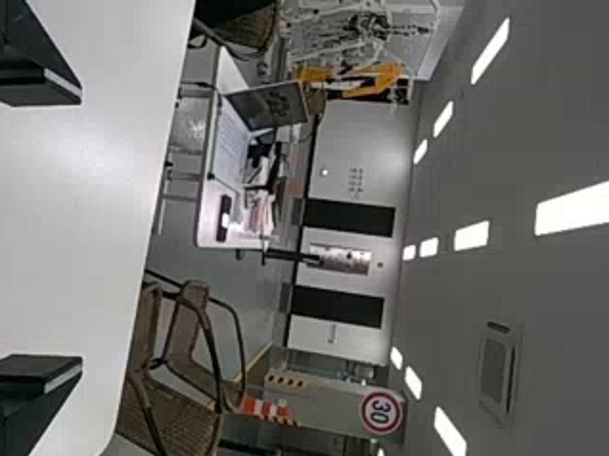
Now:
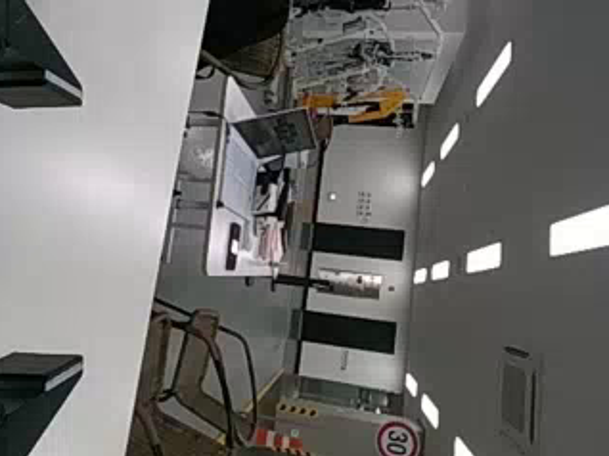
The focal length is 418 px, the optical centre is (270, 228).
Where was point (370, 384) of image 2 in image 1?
[357, 357]
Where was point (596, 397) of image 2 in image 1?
[570, 370]
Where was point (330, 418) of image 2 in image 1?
[316, 389]
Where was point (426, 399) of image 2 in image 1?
[410, 371]
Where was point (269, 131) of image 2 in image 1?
[261, 103]
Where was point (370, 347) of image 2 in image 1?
[358, 322]
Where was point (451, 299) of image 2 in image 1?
[438, 276]
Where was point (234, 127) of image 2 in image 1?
[226, 98]
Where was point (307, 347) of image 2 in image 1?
[296, 320]
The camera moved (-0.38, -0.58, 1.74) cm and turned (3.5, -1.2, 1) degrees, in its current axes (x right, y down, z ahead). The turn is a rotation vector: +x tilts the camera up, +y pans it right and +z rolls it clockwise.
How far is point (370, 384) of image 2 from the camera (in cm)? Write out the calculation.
Same point in image 1: (357, 357)
Lens distortion: small
With the camera's turn undone = (357, 357) rotated by (-3.5, 1.2, -1) degrees = (371, 385)
Disparity in x = 371 − 370 = 1 px, too small to triangulate
Depth ≈ 921.4 cm
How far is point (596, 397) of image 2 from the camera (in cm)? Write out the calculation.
Same point in image 1: (570, 370)
Lens distortion: small
With the camera's turn undone = (570, 370) rotated by (-3.5, 1.2, -1) degrees = (593, 396)
Disparity in x = 593 − 596 = -3 px, too small to triangulate
Depth ≈ 258.9 cm
